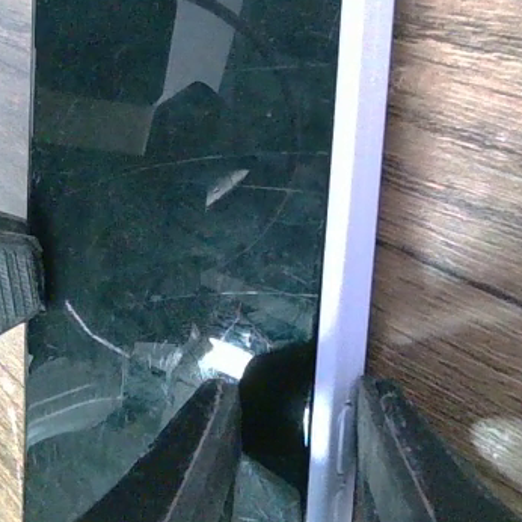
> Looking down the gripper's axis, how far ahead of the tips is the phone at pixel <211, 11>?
About 2.6 centimetres
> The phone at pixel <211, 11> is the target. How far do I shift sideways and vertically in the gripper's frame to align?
Left: 1.4 centimetres, up: 6.0 centimetres
